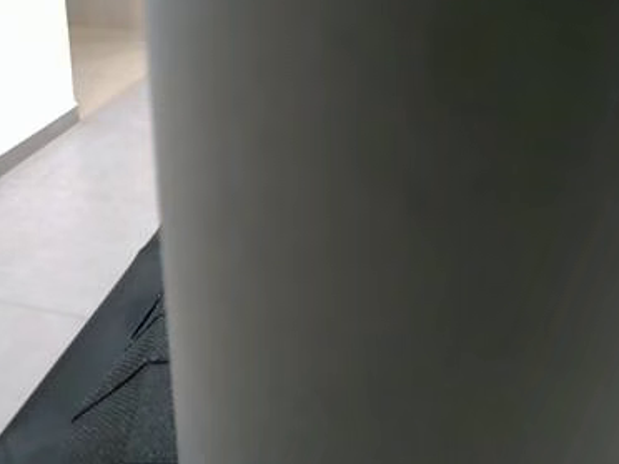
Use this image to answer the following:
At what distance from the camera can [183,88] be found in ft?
0.218

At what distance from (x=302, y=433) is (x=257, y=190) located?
0.029 metres

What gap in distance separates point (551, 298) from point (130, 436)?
50mm

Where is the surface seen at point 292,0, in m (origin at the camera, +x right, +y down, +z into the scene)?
(-0.001, -0.019, 0.054)

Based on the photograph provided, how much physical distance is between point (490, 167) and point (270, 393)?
0.034 m

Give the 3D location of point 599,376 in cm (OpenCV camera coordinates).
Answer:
(2.3, 1.1, 5.5)

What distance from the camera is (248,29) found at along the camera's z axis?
59 mm

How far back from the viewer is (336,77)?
5.2 cm

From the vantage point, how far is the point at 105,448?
7.7 cm

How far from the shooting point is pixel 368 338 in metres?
0.056

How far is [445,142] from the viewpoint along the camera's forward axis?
0.050 metres

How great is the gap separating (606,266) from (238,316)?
0.034 meters

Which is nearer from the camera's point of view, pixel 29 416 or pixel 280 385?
pixel 280 385

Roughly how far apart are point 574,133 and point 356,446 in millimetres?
33

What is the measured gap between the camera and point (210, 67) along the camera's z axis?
0.207 ft

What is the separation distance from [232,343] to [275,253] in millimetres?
15

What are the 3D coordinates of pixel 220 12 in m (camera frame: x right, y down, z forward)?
(-0.008, -0.020, 0.062)

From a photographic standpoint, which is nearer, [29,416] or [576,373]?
[576,373]

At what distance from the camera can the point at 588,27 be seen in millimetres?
46

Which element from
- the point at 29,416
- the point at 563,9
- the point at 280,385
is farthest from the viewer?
the point at 29,416

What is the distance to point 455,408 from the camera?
0.057 m

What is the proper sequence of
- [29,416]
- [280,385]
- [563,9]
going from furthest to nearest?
[29,416] > [280,385] > [563,9]

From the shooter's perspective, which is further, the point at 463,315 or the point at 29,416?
the point at 29,416
